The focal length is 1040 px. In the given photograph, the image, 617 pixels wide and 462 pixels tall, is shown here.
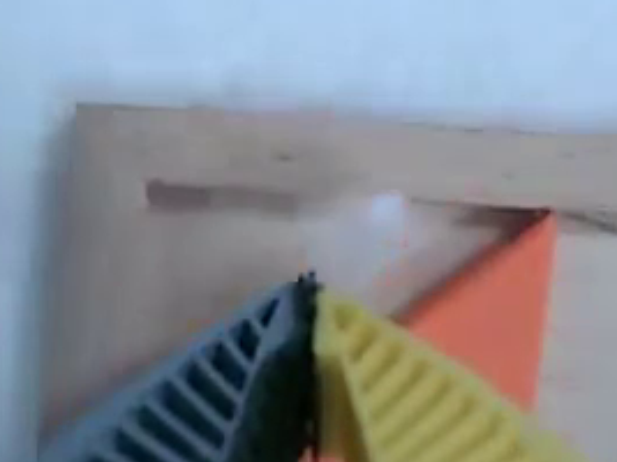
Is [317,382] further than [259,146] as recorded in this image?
No

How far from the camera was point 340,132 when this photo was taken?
14.2cm

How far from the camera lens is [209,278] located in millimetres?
143

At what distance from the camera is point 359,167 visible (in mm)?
142

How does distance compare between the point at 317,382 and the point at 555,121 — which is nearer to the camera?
the point at 317,382

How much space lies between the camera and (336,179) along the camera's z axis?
142 millimetres

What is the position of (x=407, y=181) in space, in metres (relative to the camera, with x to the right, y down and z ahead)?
(0.013, -0.007, 0.141)

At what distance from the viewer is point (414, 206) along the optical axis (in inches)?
5.58

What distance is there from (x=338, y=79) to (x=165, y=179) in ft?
0.09

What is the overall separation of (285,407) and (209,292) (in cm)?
3.1

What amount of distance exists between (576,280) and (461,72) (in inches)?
1.29

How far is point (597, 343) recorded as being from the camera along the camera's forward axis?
143mm

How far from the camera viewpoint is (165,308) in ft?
0.47

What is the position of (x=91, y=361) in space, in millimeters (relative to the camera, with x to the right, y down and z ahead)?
(-29, 17, 144)

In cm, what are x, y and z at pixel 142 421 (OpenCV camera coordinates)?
(-1.6, 1.8, 10.6)

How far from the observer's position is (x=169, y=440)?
10.4 cm

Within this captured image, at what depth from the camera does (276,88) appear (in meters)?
0.14

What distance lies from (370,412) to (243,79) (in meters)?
0.06

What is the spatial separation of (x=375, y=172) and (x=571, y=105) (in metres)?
0.03
